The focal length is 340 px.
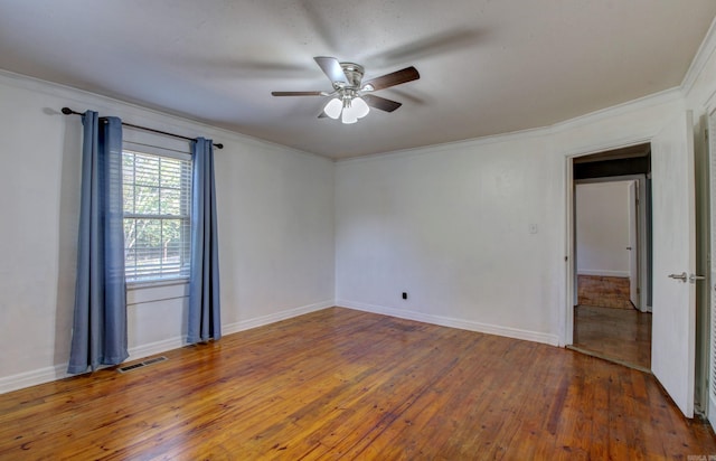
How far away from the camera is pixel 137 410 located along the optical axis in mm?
2391

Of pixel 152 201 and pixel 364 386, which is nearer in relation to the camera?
pixel 364 386

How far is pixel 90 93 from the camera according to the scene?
9.79 feet

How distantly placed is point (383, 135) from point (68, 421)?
3821 mm

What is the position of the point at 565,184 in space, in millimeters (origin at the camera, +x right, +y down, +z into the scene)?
(2205, -493, 3629)

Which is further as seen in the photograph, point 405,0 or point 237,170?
point 237,170

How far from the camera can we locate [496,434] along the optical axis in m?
2.11

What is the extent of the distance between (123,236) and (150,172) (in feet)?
2.33

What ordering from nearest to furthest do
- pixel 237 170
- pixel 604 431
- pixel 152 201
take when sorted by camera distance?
pixel 604 431 → pixel 152 201 → pixel 237 170

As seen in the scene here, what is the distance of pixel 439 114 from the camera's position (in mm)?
3410

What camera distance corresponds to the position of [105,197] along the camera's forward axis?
118 inches

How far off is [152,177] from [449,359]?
346cm

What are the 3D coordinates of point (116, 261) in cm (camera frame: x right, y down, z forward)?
(-215, 27, 304)

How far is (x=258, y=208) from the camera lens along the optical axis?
447 cm

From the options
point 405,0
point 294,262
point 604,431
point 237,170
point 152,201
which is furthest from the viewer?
point 294,262

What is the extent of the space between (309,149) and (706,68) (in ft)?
13.3

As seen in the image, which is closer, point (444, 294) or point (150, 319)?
point (150, 319)

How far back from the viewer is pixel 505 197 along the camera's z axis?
13.5 ft

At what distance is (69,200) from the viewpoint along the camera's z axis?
2.92 metres

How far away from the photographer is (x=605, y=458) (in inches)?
74.1

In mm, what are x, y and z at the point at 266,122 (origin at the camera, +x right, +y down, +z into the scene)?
(-995, -1179, 3729)

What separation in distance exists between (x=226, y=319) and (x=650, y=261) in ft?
19.9

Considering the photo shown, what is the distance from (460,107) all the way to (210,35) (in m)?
2.19
